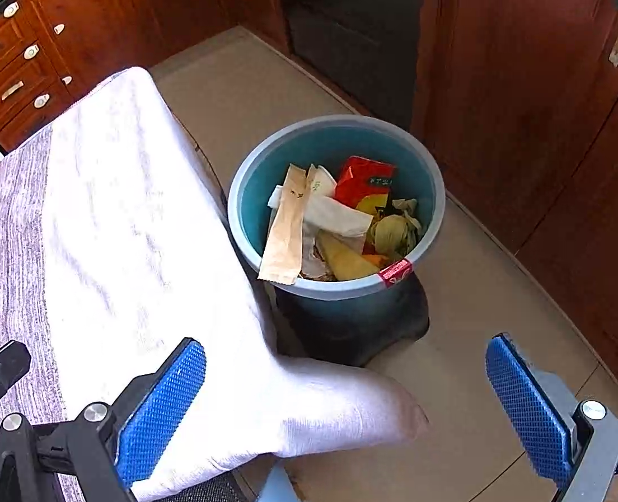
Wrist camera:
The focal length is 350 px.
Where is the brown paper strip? The brown paper strip is in the blue bin, with other trash.
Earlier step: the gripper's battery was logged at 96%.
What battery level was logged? The gripper's battery was logged at 96%.
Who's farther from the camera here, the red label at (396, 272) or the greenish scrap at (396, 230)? The greenish scrap.
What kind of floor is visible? A beige tiled floor.
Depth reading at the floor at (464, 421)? About 58.1 cm.
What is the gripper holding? Nothing; it's open and empty.
